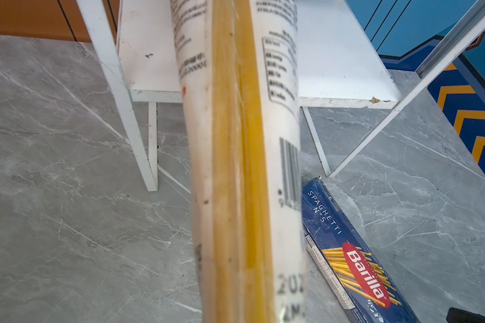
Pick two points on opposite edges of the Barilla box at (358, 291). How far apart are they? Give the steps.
True span: about 7.5 cm
Opposite edges: (341, 304), (387, 273)
Apparent span = sqrt((387 - 341)^2 + (304 - 273)^2) = 55 px
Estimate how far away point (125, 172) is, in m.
0.311
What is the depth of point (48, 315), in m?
0.229
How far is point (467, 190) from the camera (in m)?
0.466
